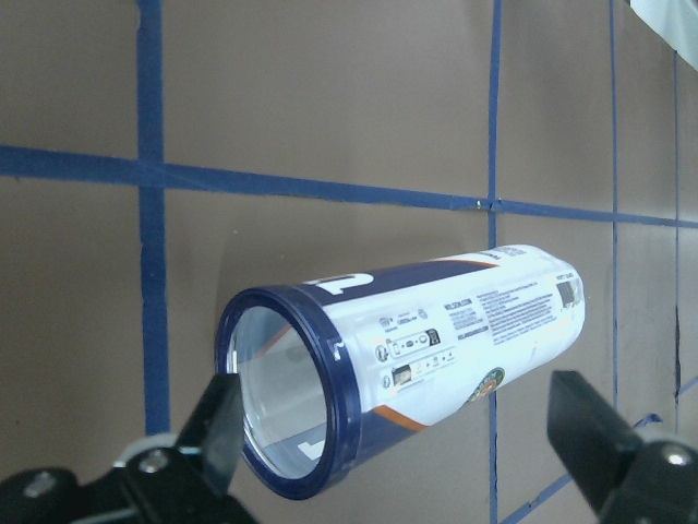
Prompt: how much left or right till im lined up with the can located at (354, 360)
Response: left by 1.3 centimetres

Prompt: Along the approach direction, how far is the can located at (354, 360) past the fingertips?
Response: around 1.3 centimetres

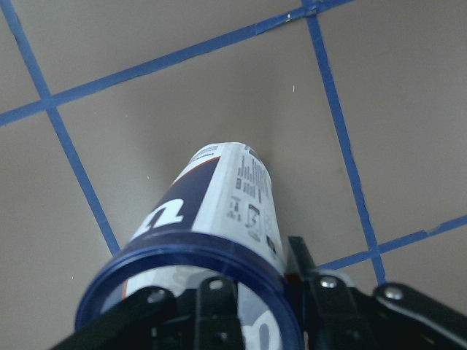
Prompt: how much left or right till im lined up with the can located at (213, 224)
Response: left by 2.2 centimetres

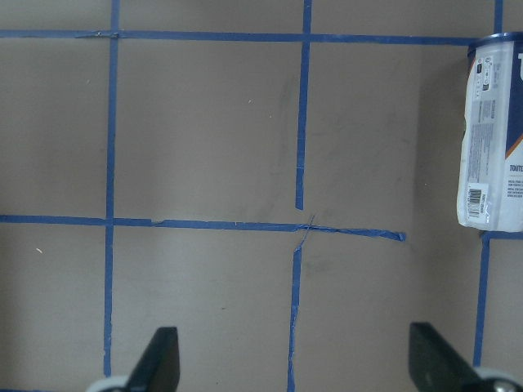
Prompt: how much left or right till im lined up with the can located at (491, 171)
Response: right by 23.1 centimetres

